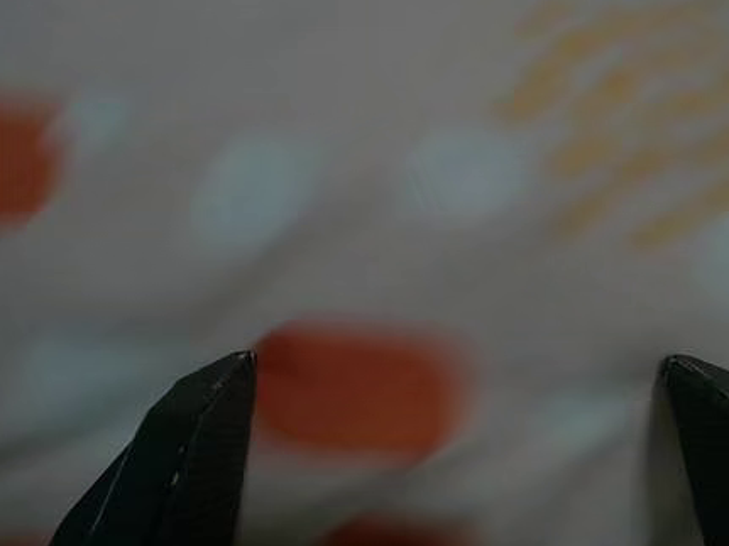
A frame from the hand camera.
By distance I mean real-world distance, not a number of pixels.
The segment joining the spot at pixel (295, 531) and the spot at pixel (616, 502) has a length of 53mm.
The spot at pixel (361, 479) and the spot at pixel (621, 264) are 56mm apart.
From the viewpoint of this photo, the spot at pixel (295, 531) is 112mm away.
